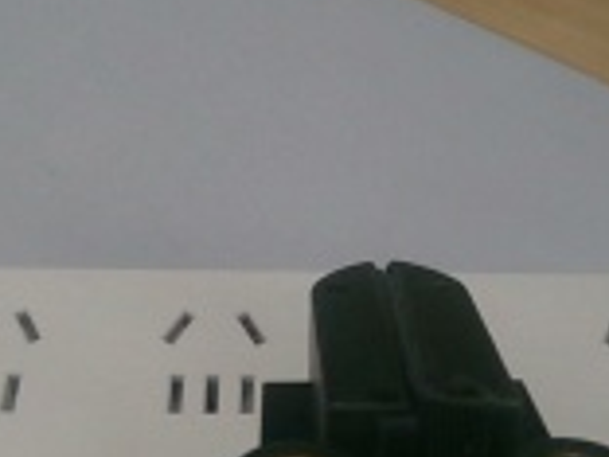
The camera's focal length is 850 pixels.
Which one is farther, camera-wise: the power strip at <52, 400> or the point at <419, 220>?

the point at <419, 220>

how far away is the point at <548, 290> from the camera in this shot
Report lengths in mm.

169 mm

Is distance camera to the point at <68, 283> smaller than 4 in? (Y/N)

N

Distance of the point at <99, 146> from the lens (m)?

0.233 m

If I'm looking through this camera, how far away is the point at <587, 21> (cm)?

31.4 cm

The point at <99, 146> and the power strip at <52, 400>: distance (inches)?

4.0 in

